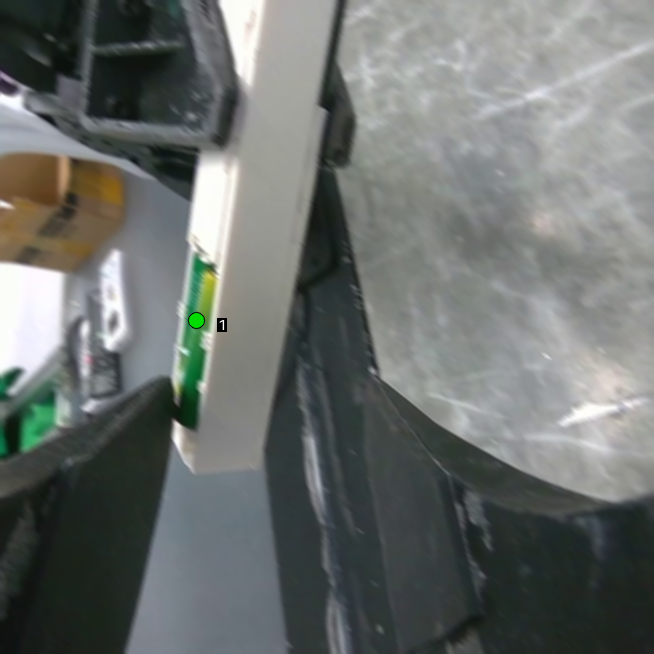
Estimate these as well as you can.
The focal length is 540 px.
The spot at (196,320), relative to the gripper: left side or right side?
Left.
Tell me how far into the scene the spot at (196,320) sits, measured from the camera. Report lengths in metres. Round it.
0.14 metres.
